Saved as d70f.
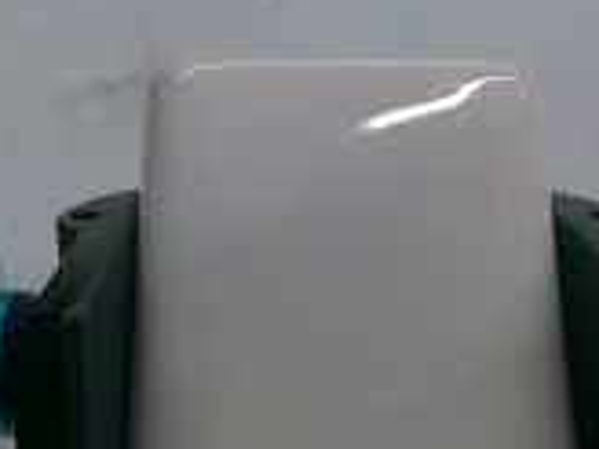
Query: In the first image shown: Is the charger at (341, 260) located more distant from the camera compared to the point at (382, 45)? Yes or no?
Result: No.
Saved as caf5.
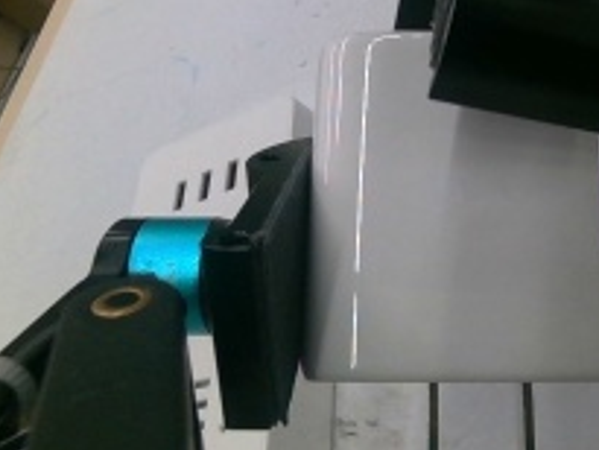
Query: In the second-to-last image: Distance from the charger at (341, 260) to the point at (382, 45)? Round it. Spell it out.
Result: Fourteen centimetres.
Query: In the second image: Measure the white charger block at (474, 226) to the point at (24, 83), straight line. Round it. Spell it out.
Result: Fifty-two centimetres.
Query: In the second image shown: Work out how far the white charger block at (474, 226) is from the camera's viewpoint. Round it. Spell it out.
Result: Eight centimetres.
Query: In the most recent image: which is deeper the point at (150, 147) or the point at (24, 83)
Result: The point at (24, 83).
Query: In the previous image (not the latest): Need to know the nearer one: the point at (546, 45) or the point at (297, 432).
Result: The point at (297, 432).
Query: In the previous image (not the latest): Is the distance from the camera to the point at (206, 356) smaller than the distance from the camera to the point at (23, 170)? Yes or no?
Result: Yes.
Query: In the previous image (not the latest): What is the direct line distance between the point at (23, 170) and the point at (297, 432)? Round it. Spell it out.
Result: Thirteen centimetres.
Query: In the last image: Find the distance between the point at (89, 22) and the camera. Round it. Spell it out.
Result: Forty-nine centimetres.
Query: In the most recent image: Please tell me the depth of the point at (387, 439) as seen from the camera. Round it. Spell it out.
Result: Nineteen centimetres.
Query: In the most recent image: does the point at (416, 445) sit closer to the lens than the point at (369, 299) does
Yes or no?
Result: No.
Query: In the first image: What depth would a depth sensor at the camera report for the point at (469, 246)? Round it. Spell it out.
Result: Eight centimetres.
